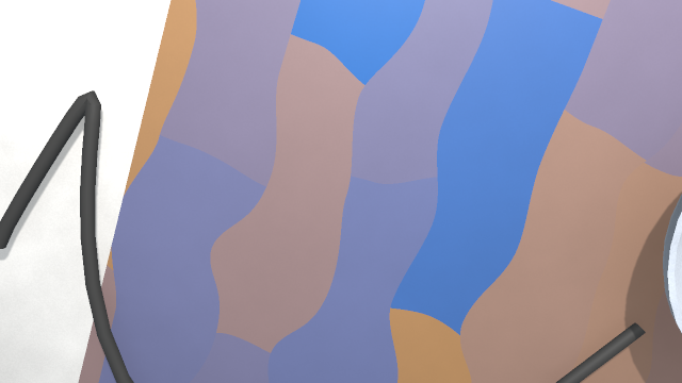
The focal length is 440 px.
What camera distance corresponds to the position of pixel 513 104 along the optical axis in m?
0.204

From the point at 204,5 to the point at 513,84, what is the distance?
14.3 cm

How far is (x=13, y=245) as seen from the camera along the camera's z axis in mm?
211

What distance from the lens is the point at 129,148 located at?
20.5 cm

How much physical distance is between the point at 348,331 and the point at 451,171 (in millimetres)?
94

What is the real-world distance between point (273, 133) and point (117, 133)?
0.072 meters

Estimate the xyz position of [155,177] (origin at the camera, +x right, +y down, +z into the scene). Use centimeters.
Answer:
(-8.7, -0.7, 20.5)

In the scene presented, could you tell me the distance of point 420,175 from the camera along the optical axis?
209 millimetres

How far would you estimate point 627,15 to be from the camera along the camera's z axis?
7.81 inches

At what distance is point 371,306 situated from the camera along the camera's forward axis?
0.220 meters

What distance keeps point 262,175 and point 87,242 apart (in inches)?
3.39

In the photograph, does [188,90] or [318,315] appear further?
[318,315]

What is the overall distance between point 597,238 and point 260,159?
0.553 feet

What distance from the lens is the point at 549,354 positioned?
228mm

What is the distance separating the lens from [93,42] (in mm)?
196

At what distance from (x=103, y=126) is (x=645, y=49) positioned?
0.821ft

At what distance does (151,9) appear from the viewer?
194 millimetres

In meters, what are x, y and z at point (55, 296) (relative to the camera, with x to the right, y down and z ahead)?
(-0.140, 0.051, 0.216)

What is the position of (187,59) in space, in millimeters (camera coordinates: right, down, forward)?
(-69, -59, 196)
